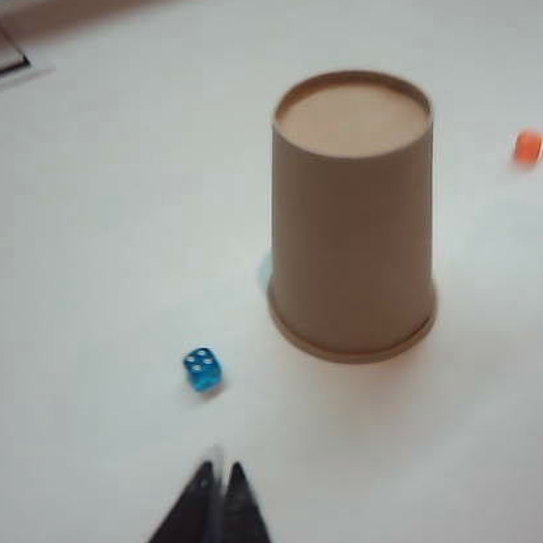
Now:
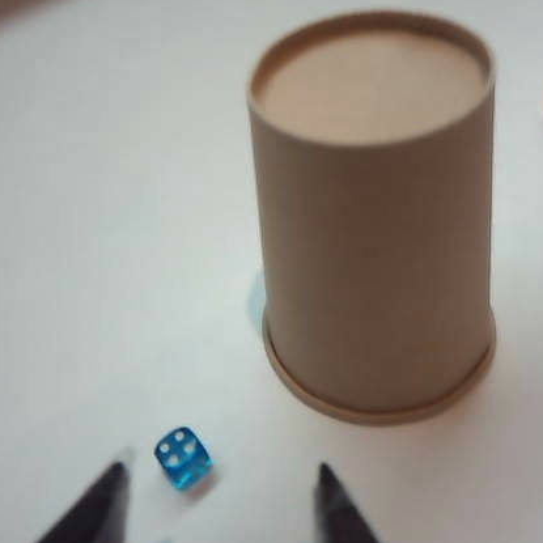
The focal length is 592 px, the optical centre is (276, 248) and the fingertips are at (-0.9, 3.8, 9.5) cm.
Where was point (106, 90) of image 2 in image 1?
[160, 97]
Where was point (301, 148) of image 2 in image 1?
[303, 156]
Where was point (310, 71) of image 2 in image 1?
[318, 106]
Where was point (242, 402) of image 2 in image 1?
[247, 338]
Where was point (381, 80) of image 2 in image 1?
[363, 117]
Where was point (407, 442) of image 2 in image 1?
[363, 376]
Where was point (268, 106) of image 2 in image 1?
[286, 127]
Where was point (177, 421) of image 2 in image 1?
[200, 343]
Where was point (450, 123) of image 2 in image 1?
[402, 147]
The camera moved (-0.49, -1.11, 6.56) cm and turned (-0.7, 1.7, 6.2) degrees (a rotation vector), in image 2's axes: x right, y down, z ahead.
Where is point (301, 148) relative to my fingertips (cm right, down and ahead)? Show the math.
In image 1: (303, 156)
Lens distortion: small
Corrected for the turn = (303, 156) rotated by (0.7, -1.7, -6.2) degrees = (275, 147)
Parallax in x = 275 − 301 = -26 px
Pixels from centre = 275 − 276 = -1 px
Depth = (focal length × move right − pixels from centre × move ahead) ÷ parallax = (592 × (-0.49) − (-1) × 6.56) ÷ (-26) = (-290.08 − (-6.56)) ÷ (-26) = -283.52 ÷ (-26) = 10.9 cm
Right of the camera = (x − centre x) × depth ÷ focal length = (301 − 276) × 10.9 ÷ 592 = 0.5 cm
Down from the camera = (y − centre y) × depth ÷ focal length = (148 − 248) × 10.9 ÷ 592 = -1.8 cm
Offset = (right, down, depth) − fingertips = (0.5, -1.8, 10.9) − (-0.9, 3.8, 9.5) = (1.4, -5.6, 1.4) cm
Would the fingertips close on that exact spot? no
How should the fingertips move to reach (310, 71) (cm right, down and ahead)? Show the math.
In image 1: (318, 106)
Lens distortion: small
Corrected for the turn = (318, 106) rotated by (0.7, -1.7, -6.2) degrees = (285, 96)
Parallax in x = 285 − 310 = -25 px
Pixels from centre = 285 − 276 = 9 px
Depth = (focal length × move right − pixels from centre × move ahead) ÷ parallax = (592 × (-0.49) − 9 × 6.56) ÷ (-25) = (-290.08 − 59.04) ÷ (-25) = -349.12 ÷ (-25) = 14.0 cm
Right of the camera = (x − centre x) × depth ÷ focal length = (310 − 276) × 14.0 ÷ 592 = 0.8 cm
Down from the camera = (y − centre y) × depth ÷ focal length = (71 − 248) × 14.0 ÷ 592 = -4.2 cm
Offset = (right, down, depth) − fingertips = (0.8, -4.2, 14.0) − (-0.9, 3.8, 9.5) = (1.7, -8.0, 4.5) cm
Would the fingertips close on that exact spot? no
